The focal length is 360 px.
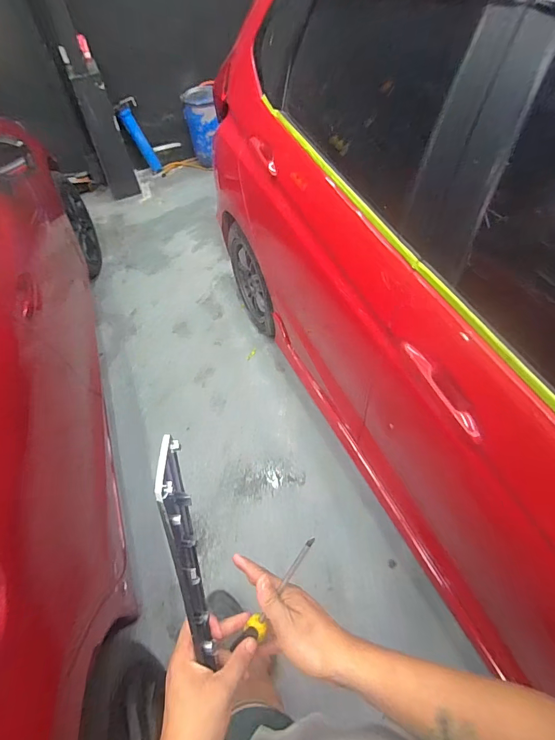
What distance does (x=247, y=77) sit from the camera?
1.36 metres

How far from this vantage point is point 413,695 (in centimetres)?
35.8

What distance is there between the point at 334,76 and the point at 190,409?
57.41 inches

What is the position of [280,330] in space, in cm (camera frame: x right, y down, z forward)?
(1.6, -18.2, 167.3)

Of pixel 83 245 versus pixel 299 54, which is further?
pixel 83 245

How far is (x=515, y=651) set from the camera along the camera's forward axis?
36.75 inches

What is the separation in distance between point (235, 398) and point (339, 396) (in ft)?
2.27

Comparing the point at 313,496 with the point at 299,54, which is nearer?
the point at 299,54

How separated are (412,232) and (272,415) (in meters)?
1.17

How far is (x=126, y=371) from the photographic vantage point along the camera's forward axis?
2057mm

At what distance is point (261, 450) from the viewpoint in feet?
5.41

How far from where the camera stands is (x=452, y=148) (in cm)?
67.5

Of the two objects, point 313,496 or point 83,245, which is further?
point 83,245

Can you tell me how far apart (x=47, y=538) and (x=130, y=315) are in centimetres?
160.2

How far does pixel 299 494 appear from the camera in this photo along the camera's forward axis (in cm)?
153.8

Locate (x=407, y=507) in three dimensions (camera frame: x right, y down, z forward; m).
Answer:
(0.417, 0.441, 1.155)

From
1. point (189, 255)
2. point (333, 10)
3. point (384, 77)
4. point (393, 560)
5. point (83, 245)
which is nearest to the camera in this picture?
point (384, 77)

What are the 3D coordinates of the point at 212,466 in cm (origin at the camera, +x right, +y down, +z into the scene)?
(-28.9, 43.1, 161.0)

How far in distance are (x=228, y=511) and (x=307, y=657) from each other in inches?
46.52

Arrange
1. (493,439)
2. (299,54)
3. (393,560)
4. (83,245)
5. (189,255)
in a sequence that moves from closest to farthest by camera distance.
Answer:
1. (493,439)
2. (299,54)
3. (393,560)
4. (83,245)
5. (189,255)

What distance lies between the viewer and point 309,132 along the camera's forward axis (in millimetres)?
1073

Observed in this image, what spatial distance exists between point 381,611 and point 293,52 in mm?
1877

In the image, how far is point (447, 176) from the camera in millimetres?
691
